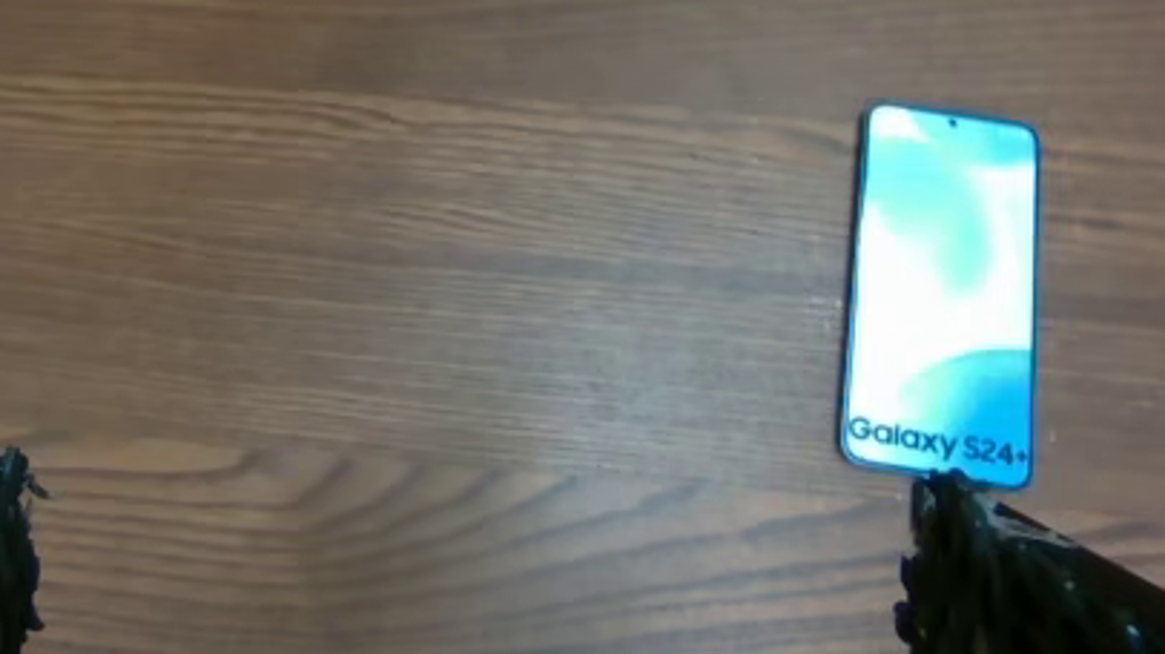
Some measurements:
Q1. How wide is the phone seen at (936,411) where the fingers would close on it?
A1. 3.1 inches.

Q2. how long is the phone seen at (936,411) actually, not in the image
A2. 6.1 inches.

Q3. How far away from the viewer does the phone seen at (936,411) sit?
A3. 14.9 inches.

